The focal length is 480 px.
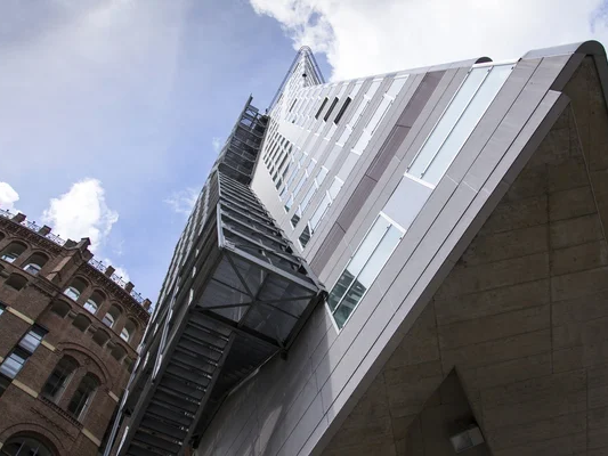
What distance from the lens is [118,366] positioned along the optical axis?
3299 cm

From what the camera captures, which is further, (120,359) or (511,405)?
(120,359)

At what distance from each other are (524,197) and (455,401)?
15.3 ft

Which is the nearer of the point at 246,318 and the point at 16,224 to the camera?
the point at 246,318

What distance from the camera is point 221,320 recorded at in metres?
13.6

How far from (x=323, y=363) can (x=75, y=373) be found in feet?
80.3

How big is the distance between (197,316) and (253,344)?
201 cm

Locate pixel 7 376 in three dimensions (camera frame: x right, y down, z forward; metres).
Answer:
(-15.86, 7.97, 25.89)

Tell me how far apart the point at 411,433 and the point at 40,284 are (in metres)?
29.6

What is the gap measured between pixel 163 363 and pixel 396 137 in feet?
30.0

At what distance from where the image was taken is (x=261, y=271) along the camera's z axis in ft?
43.3

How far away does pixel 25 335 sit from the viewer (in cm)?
2887

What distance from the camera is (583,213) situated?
25.8 ft

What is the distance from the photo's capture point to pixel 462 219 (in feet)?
26.4

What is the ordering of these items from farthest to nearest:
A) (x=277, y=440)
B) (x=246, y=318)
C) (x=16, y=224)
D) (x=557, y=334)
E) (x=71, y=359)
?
(x=16, y=224), (x=71, y=359), (x=246, y=318), (x=277, y=440), (x=557, y=334)

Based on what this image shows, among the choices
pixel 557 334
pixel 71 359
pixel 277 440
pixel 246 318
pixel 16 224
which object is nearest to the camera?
pixel 557 334

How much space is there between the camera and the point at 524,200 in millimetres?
7749

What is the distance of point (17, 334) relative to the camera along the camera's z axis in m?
28.2

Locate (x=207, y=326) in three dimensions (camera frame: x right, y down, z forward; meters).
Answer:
(-2.76, 2.82, 13.64)

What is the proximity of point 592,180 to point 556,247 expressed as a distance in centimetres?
159

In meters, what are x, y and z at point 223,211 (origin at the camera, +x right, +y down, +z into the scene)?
(-3.07, -0.63, 18.12)

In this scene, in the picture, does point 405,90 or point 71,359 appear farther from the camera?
point 71,359

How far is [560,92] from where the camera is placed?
7236mm
